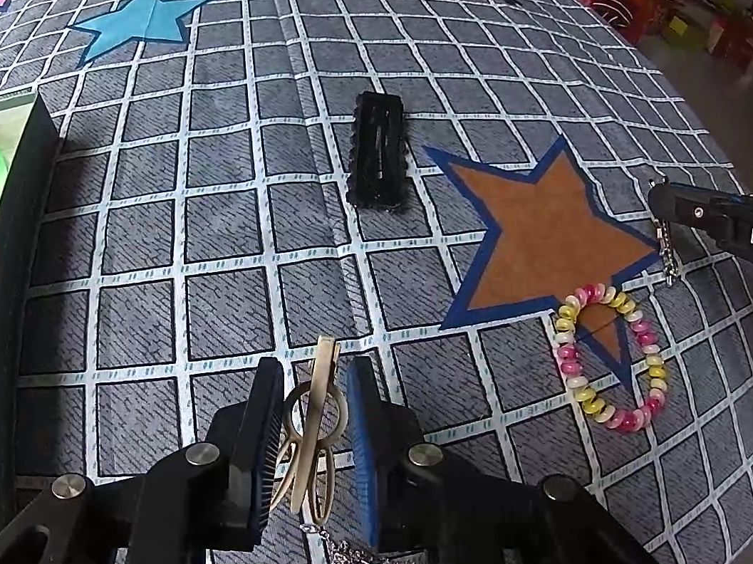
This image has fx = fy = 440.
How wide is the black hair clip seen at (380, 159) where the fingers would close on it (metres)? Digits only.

0.031

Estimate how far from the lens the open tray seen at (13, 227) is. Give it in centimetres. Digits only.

16.4

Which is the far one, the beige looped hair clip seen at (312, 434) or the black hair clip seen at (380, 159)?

black hair clip

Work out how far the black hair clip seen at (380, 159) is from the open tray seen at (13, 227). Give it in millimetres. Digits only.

180

